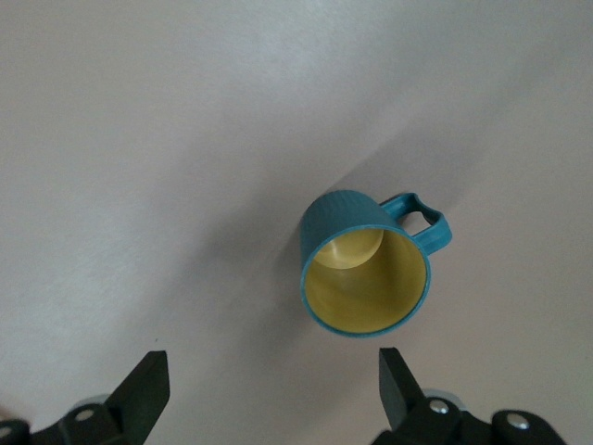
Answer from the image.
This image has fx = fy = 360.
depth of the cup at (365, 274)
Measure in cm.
31.1 centimeters
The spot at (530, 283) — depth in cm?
34.5 centimeters
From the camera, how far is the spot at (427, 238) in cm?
22.9 centimeters
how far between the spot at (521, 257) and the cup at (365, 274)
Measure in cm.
15.4 centimeters
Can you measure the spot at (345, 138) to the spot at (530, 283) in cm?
23.3 centimeters
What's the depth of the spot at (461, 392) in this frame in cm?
39.1 centimeters
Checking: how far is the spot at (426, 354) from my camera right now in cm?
37.1 centimeters
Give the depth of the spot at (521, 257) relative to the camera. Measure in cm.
33.5 centimeters
